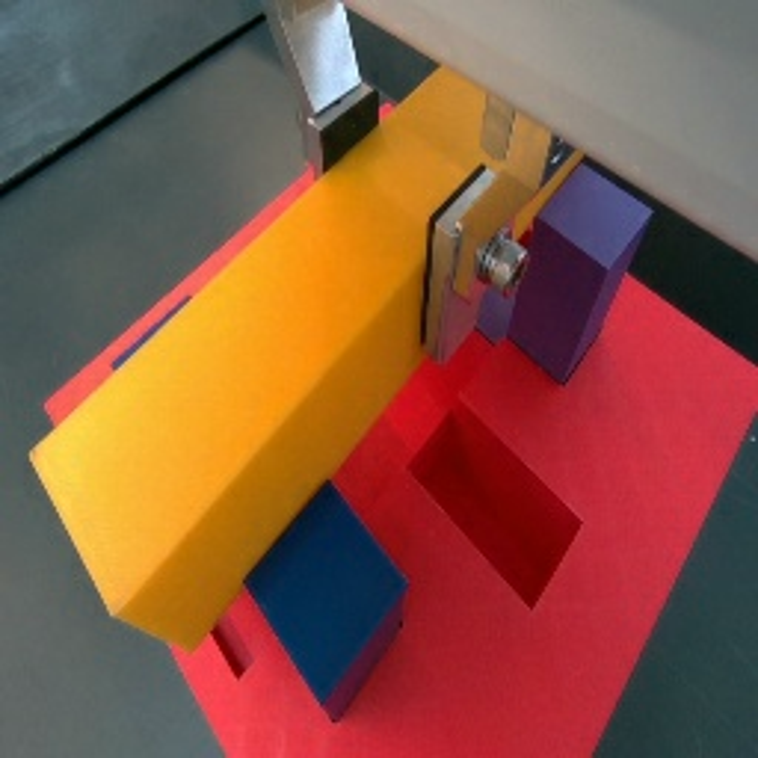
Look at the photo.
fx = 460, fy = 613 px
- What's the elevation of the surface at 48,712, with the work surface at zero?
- Around 0.000 meters
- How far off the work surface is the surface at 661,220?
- Around 0.037 meters
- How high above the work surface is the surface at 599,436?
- Around 0.053 meters
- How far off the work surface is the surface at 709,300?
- Around 0.016 meters
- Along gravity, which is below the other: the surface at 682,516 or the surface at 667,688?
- The surface at 667,688
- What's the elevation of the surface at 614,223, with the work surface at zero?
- Around 0.108 meters
